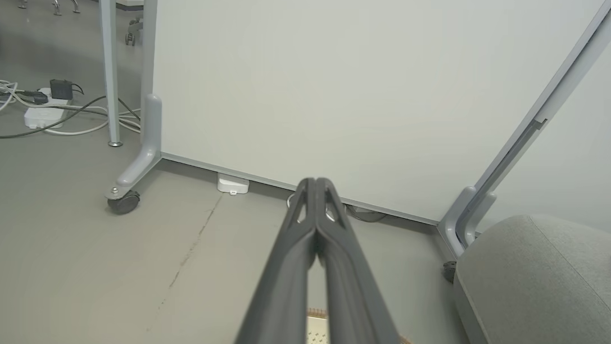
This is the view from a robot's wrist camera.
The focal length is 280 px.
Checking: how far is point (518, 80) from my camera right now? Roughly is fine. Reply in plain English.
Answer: About 65 centimeters from the camera.
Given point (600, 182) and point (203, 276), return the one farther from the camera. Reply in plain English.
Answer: Point (600, 182) is the more distant one.
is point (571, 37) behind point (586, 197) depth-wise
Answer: nope
